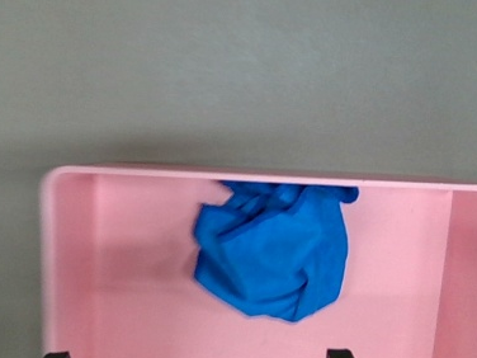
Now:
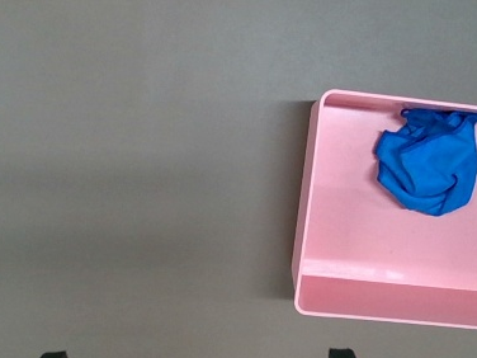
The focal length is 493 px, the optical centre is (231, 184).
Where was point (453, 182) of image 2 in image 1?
[302, 280]
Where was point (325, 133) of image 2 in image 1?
[118, 211]
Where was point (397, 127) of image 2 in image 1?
[225, 197]
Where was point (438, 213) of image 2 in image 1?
[293, 319]
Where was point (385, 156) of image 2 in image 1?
[206, 242]
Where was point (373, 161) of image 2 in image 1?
[192, 248]
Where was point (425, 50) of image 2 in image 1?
[257, 79]
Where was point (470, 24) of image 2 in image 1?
[320, 38]
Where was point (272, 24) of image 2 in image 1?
[18, 53]
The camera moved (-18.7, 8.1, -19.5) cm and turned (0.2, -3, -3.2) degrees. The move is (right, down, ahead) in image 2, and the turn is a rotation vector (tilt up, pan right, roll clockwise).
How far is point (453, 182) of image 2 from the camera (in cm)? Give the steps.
Match in image 1: (302, 280)
Lens distortion: small
Corrected for the turn = (302, 280) rotated by (-0.2, 3, 3.2) degrees = (323, 287)
Shift in x = 323 - 453 = -130 px
Pixels from centre = 323 - 231 = 92 px
Depth = (focal length × move right - pixels from centre × move ahead) / shift = (493 × (-18.7) - 92 × (-19.5)) / (-130) = (-9219.1 - (-1794)) / (-130) = -7425.1 / (-130) = 57.1 cm
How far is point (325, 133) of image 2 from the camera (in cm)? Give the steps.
Match in image 1: (118, 211)
Lens distortion: small
Corrected for the turn = (118, 211) rotated by (-0.2, 3, 3.2) degrees = (143, 207)
Shift in x = 143 - 325 = -182 px
Pixels from centre = 143 - 231 = -88 px
Depth = (focal length × move right - pixels from centre × move ahead) / shift = (493 × (-18.7) - (-88) × (-19.5)) / (-182) = (-9219.1 - 1716) / (-182) = -10935.1 / (-182) = 60.1 cm
